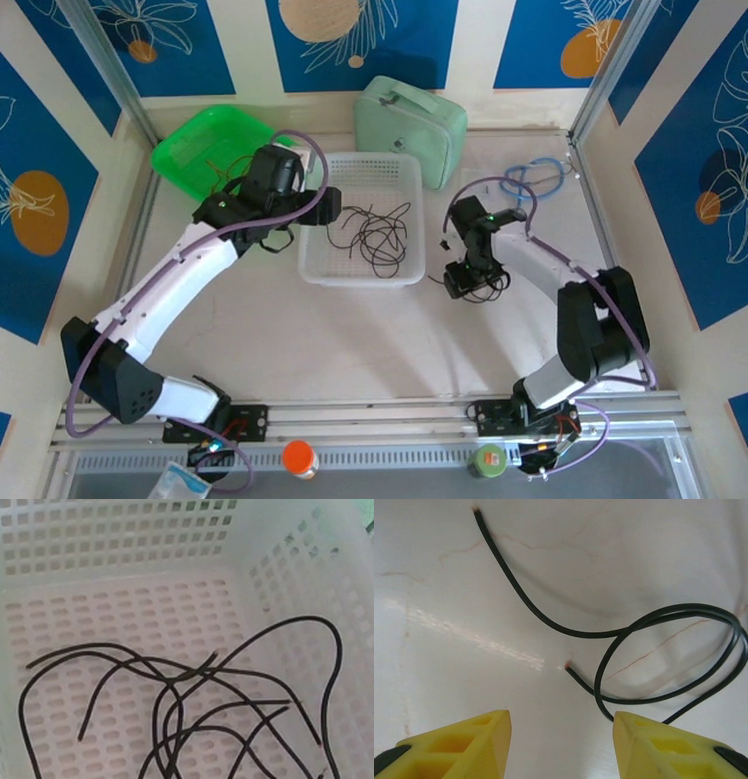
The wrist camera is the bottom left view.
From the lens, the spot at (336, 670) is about 326 mm away.
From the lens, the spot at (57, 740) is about 334 mm away.
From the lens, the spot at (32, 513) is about 332 mm away.
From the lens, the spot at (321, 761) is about 368 mm away.
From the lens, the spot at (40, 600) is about 374 mm away.
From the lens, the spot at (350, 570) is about 346 mm away.
